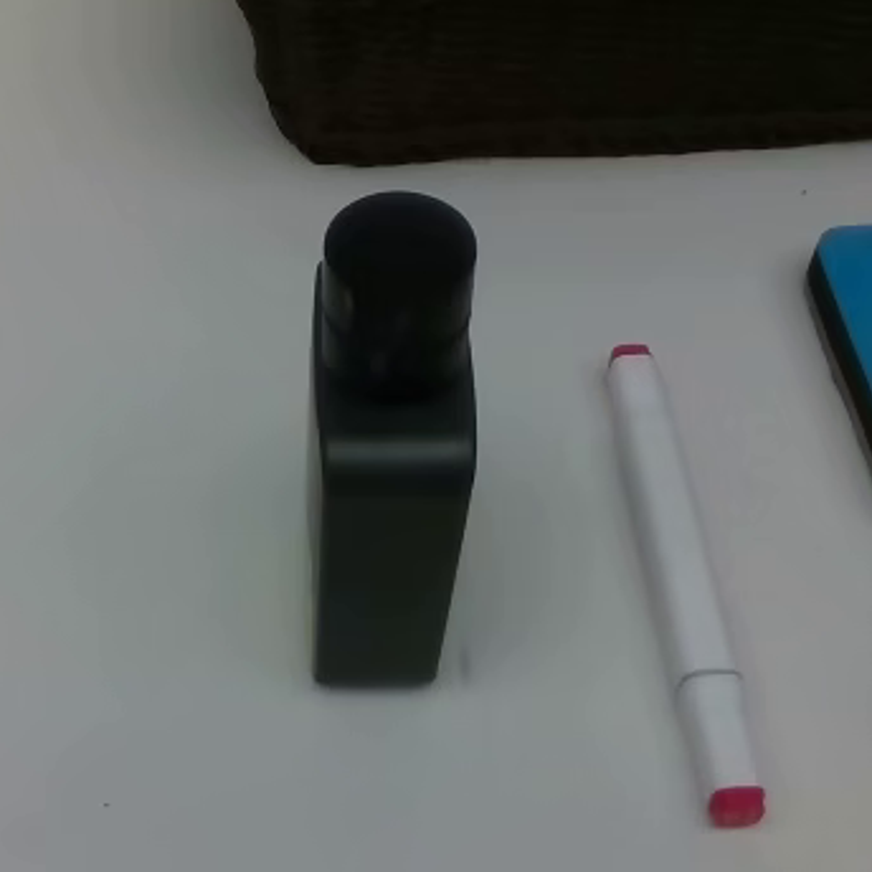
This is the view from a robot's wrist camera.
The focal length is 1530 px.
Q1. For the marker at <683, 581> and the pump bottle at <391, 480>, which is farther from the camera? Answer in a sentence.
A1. It's the marker.

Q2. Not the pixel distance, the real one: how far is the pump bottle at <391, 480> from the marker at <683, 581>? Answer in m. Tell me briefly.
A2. Somewhere around 0.124 meters.

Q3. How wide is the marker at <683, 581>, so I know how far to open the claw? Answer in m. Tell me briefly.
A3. 0.017 meters, roughly.

